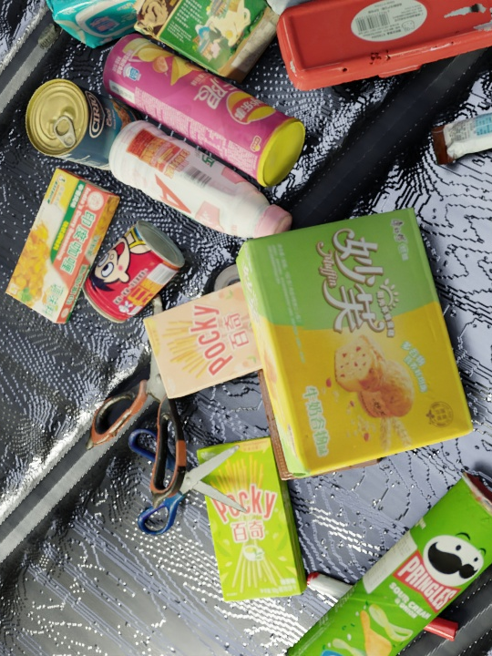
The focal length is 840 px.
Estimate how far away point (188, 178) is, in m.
0.81
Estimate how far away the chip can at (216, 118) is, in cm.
83.8
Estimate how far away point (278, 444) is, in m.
0.79
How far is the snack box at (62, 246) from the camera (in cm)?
93.3
